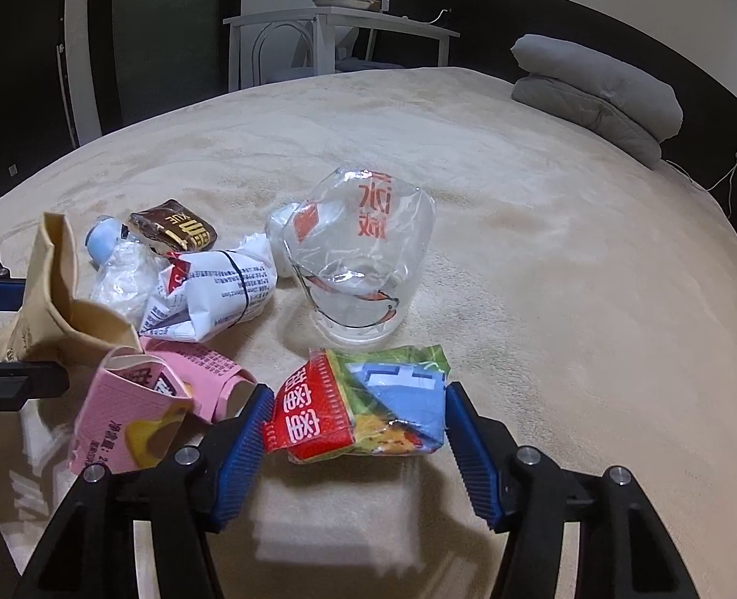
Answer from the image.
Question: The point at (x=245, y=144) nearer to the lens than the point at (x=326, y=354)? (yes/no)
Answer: No.

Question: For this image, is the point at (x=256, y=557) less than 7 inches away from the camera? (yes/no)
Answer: Yes.

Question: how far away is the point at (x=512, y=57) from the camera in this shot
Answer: The camera is 49.1 inches from the point at (x=512, y=57).

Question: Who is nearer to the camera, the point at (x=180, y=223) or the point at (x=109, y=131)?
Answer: the point at (x=180, y=223)

